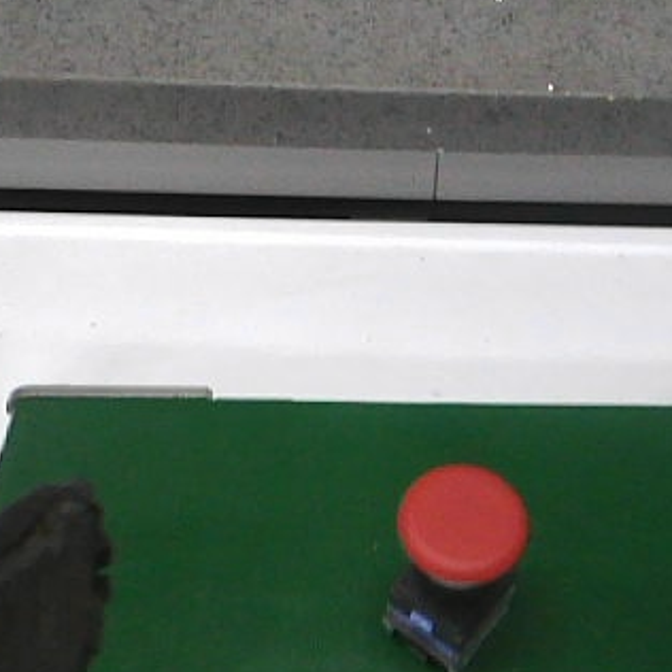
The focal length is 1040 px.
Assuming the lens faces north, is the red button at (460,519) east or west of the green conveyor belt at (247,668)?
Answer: East.
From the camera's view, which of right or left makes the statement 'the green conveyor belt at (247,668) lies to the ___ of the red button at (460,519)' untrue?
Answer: Right.
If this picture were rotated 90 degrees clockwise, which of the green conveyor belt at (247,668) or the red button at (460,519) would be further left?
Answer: The green conveyor belt.
